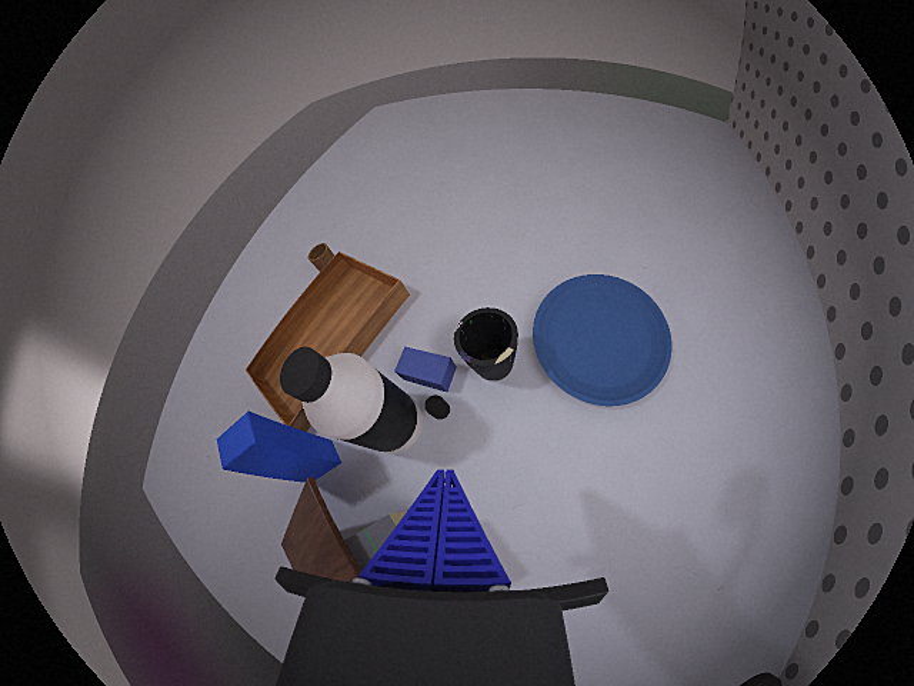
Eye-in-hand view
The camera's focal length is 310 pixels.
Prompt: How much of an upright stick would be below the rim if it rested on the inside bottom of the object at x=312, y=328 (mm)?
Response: 26

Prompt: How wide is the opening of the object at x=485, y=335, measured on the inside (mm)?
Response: 40

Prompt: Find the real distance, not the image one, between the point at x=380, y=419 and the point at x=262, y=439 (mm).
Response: 89

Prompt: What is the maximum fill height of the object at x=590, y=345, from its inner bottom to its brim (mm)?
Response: 8

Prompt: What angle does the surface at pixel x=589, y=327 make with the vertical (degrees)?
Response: 90

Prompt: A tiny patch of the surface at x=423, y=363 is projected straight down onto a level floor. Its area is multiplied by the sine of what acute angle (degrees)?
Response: 90

